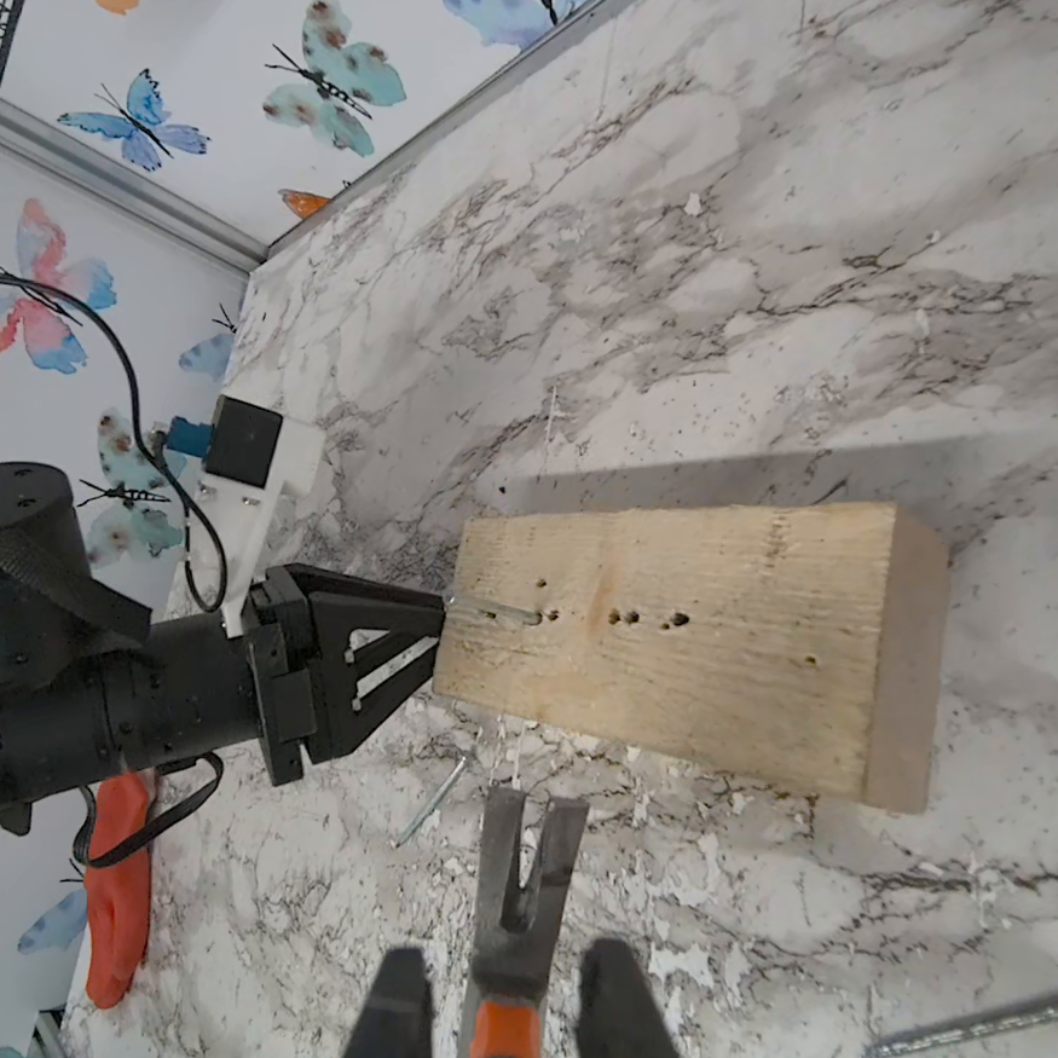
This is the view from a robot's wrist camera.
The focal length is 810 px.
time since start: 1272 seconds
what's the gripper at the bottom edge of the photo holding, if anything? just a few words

a claw hammer

Report the longest visible dimension of the block at <699, 651>.

19.1 centimeters

Could you check which is nearer to the camera, the block at <699, 651> or the nail at <497, 612>?

the block

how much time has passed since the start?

it's been 1272 seconds since the start.

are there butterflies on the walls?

yes, there are colorful butterflies on the walls.

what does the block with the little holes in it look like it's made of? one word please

wood

